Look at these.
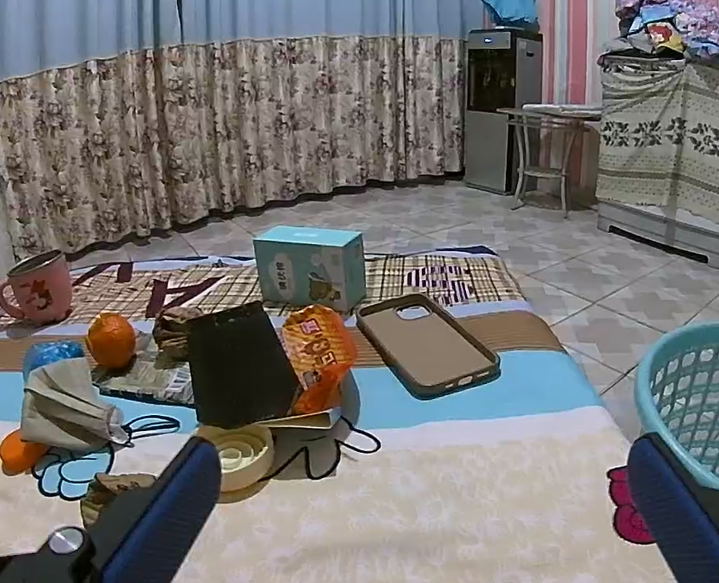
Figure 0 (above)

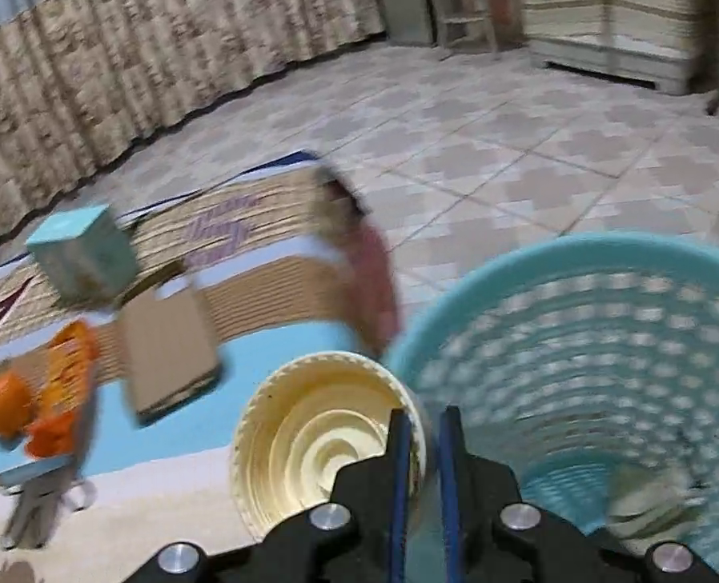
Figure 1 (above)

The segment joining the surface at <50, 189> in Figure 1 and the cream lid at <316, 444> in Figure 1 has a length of 258 cm.
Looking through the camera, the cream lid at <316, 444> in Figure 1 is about 14 cm away.
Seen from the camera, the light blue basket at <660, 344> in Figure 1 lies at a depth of 29 cm.
